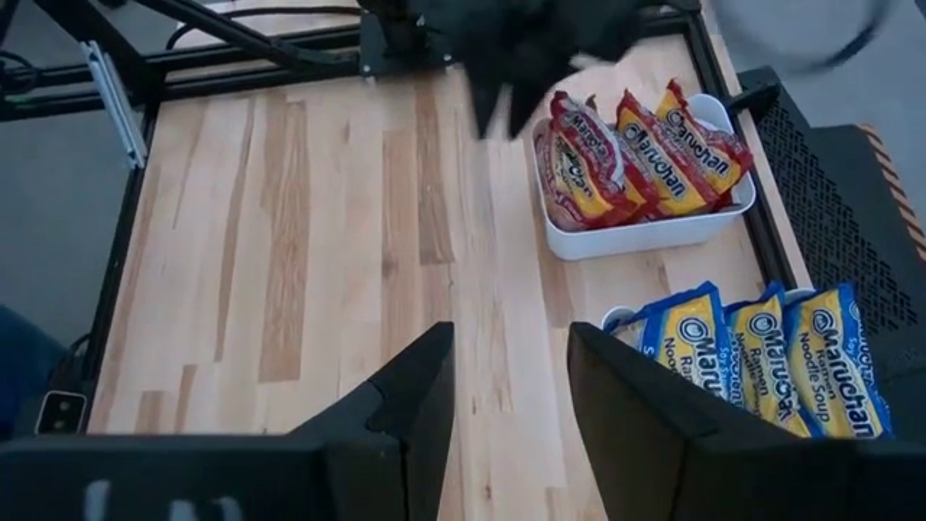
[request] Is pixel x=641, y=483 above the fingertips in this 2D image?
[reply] no
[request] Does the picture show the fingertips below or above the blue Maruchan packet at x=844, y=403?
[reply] above
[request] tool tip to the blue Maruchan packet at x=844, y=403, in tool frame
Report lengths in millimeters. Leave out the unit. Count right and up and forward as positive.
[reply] [+269, -164, +192]
